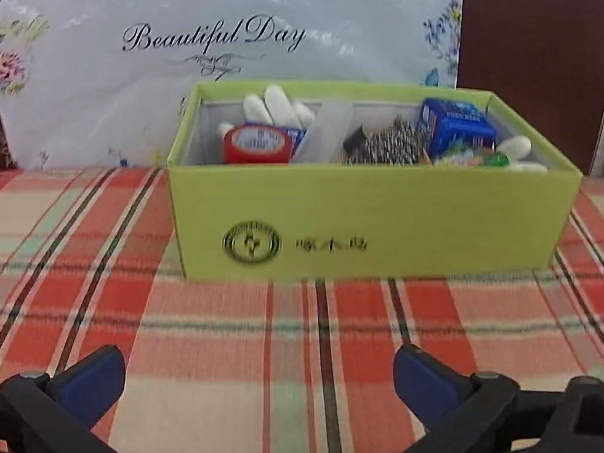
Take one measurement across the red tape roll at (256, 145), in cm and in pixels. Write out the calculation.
Actual span ≈ 5.0 cm
Edges: (221, 143), (294, 142)
Apparent span = √((294 - 221)² + (143 - 142)²) = 73 px
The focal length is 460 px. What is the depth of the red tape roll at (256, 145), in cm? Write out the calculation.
Depth = focal length · actual span / apparent span = 460 · 5.0 / 73 = 31.5 cm
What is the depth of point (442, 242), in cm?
28.9
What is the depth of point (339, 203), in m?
0.271
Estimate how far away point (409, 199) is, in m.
0.268
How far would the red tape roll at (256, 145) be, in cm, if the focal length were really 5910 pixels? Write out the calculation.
Depth = focal length · actual span / apparent span = 5910 · 5.0 / 73 = 404.8 cm
